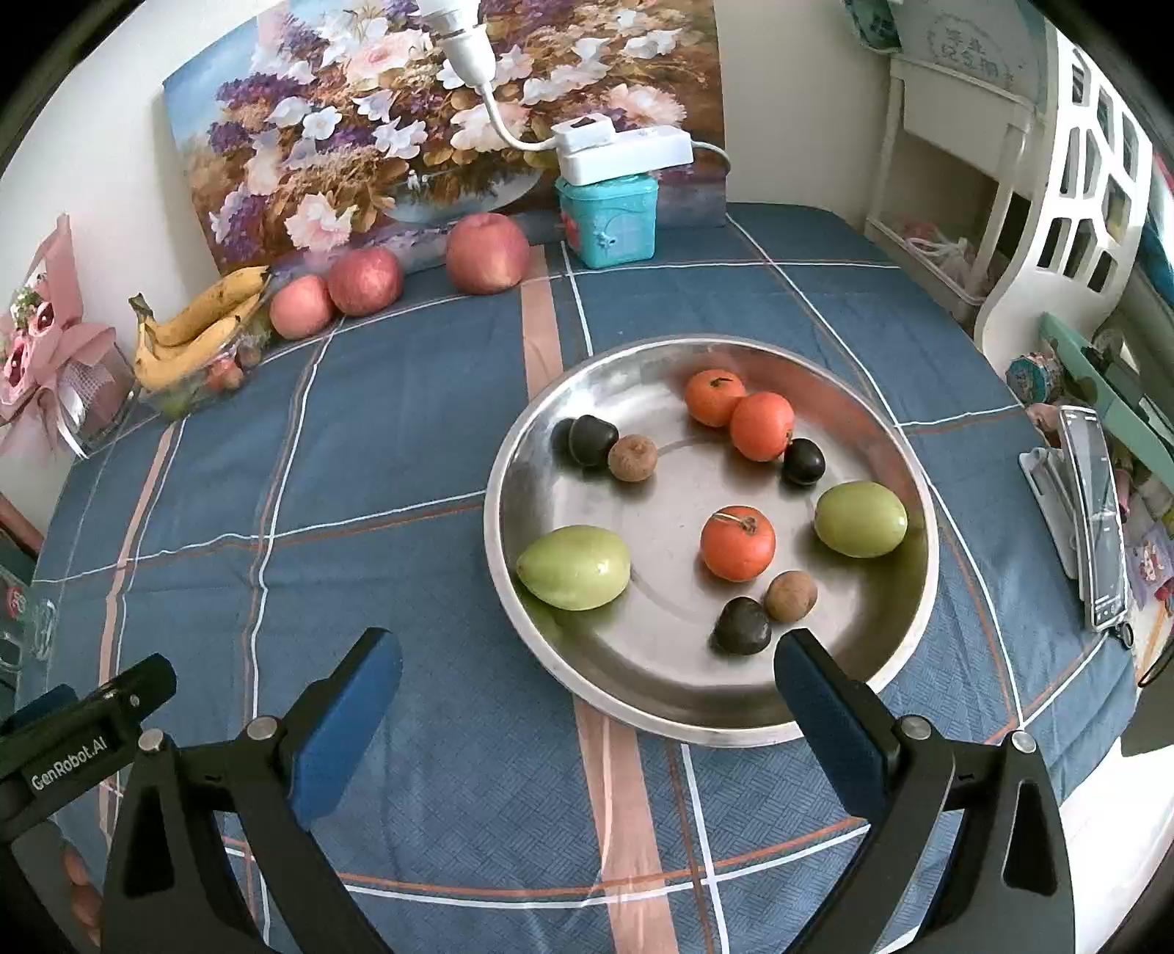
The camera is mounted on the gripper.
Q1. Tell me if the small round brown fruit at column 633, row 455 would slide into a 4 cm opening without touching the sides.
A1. Yes

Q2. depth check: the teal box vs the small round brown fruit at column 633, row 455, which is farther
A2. The teal box

